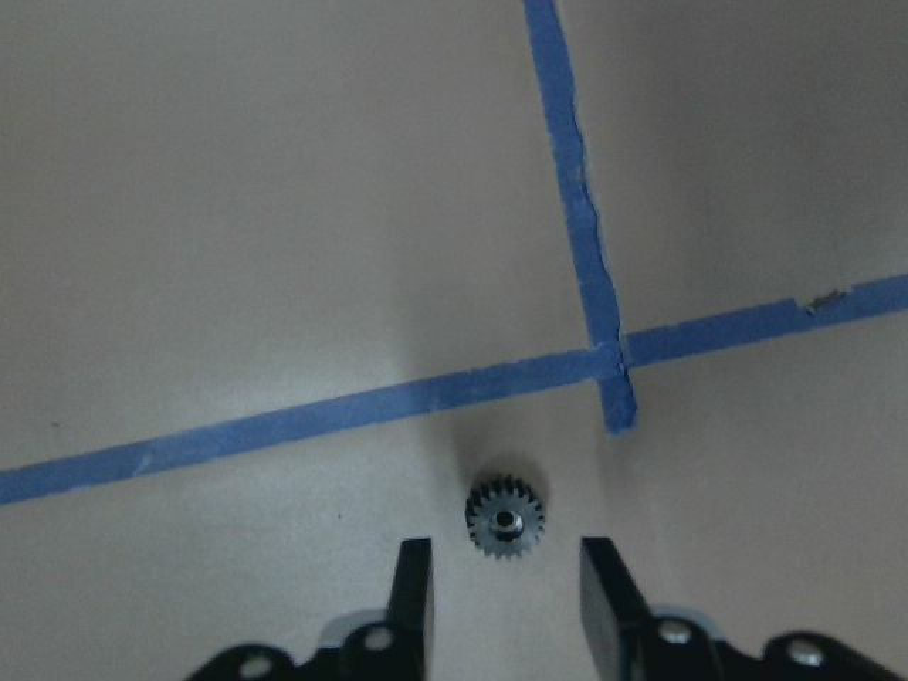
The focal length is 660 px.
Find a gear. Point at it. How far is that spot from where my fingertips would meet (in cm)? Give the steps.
Where the fingertips would meet: at (505, 578), depth ≈ 16.0 cm
Gear: at (505, 518), depth ≈ 19.1 cm
Forward = object depth − fingertip depth = 19.1 − 16.0 = 3.1 cm
Right of the fingertips ≈ 0.2 cm
Down from the fingertips ≈ -0.6 cm
Distance = √(forward² + right² + down²) = √(3.1² + 0.2² + (-0.6)²) = 3.2 cm
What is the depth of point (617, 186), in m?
0.187
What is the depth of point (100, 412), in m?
0.195
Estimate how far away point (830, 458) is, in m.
0.191
